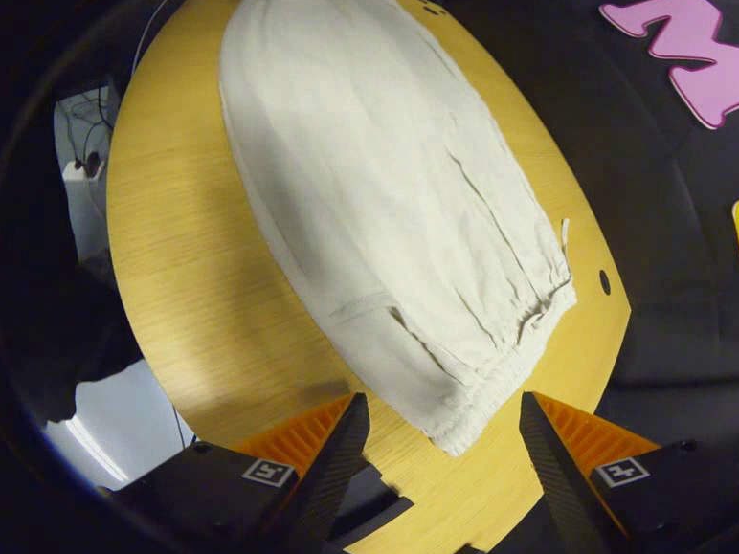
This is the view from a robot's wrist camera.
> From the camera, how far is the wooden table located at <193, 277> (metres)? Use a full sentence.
The wooden table located at <193, 277> sits 0.142 m from the camera.
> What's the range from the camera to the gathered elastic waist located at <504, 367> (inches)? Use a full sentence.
The gathered elastic waist located at <504, 367> appears at a camera distance of 8.8 in.
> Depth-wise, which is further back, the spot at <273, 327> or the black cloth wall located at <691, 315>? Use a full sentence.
Ranking the spot at <273, 327> and the black cloth wall located at <691, 315> by depth, the farther comes out as the black cloth wall located at <691, 315>.
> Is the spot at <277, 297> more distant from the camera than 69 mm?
yes
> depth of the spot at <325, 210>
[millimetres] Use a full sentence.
Relative to the camera, the spot at <325, 210> sits at a depth of 185 mm.
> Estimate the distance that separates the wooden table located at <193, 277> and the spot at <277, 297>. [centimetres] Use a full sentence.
A string stretched from the wooden table located at <193, 277> to the spot at <277, 297> would measure 4.9 cm.
